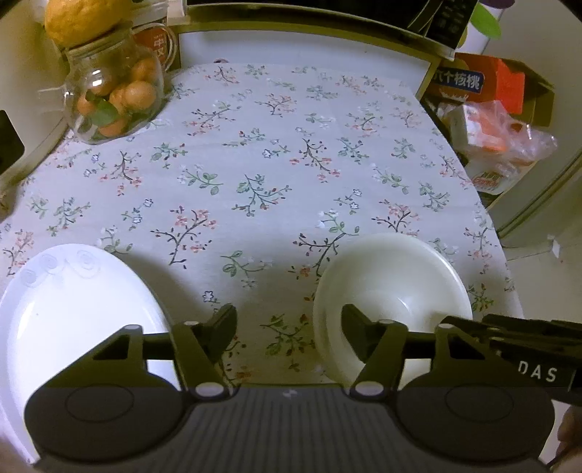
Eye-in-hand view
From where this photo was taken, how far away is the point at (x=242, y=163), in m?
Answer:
0.26 m
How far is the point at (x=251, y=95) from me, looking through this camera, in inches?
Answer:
13 in
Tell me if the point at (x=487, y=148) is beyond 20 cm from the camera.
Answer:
yes
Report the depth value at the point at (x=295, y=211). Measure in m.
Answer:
0.24 m
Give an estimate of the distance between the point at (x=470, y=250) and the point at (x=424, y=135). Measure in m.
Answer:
0.19 m
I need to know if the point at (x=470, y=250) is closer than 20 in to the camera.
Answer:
yes
